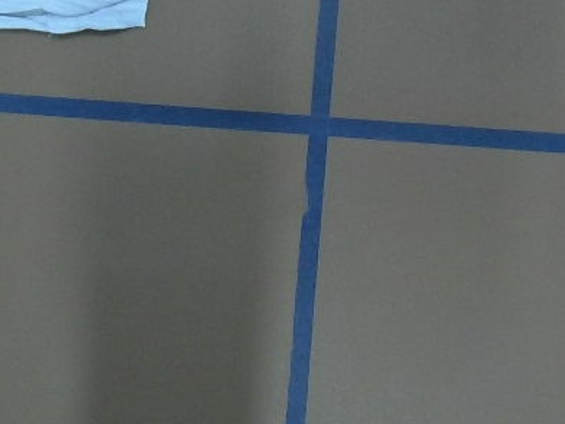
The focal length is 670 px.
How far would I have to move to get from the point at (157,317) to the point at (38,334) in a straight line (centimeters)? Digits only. 6.2
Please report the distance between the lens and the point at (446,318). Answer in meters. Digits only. 0.338
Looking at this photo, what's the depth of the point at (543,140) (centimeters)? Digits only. 33.1
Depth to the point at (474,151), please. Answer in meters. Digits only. 0.334
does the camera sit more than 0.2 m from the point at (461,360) Yes.
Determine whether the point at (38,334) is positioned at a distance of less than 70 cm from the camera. Yes.
